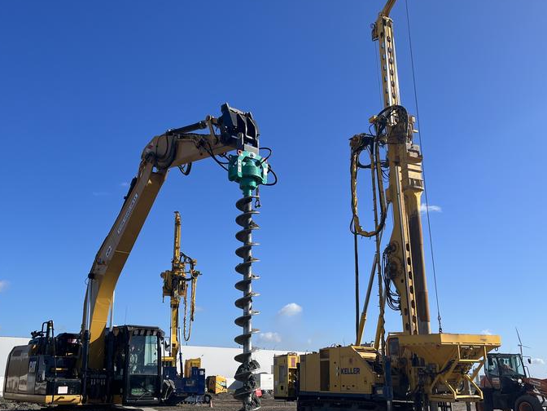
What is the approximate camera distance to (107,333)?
46.6 feet

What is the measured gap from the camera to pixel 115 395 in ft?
44.4

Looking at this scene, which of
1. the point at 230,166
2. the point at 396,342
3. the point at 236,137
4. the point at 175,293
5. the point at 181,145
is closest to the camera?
the point at 230,166

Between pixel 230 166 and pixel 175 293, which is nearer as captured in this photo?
pixel 230 166

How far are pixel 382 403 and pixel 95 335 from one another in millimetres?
10441

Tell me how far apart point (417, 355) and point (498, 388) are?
7.10 meters

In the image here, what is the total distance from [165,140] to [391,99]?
12515 mm

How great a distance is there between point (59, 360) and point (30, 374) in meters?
0.72

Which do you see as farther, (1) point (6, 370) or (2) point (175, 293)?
(2) point (175, 293)

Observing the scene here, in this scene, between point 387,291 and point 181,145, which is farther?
point 387,291

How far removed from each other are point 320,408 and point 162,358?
1018 centimetres

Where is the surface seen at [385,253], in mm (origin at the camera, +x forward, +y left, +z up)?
(21985, -4274, -1829)

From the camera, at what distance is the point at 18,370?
1418 centimetres

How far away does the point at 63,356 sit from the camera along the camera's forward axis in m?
14.0

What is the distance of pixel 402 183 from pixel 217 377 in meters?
33.1

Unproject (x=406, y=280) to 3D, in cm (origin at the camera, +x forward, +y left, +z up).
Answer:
(2093, -483, -272)

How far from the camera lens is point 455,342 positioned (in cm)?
1843

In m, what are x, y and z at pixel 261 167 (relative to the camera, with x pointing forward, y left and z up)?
(9.30, 0.20, 0.62)

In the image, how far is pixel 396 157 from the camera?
74.3 ft

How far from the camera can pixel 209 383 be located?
45122 millimetres

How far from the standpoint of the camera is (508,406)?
78.4 ft

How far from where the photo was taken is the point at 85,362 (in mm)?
13517

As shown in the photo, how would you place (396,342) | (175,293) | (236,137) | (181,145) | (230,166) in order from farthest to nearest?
(175,293)
(396,342)
(181,145)
(236,137)
(230,166)
